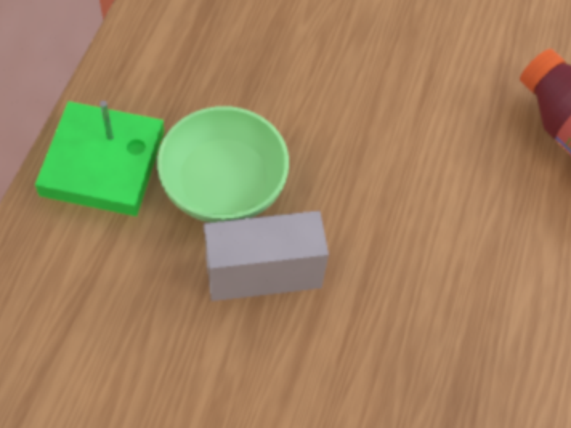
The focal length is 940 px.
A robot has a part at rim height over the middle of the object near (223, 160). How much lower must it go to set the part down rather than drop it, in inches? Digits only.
0.8
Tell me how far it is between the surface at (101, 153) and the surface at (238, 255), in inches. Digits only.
5.2
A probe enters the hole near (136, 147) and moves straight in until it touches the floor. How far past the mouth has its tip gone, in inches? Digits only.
0.2
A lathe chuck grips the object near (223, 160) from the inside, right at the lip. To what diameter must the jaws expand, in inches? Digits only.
3.1
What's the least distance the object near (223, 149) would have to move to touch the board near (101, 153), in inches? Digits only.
0.3
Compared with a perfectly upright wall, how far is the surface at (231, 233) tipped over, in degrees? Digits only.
90
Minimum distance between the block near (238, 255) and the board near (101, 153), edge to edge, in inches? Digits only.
2.2
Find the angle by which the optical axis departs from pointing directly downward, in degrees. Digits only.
28
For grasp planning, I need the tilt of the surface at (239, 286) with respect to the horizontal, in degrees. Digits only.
90
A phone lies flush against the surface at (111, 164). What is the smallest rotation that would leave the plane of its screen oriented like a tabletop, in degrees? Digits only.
0
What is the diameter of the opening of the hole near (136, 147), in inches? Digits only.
0.5
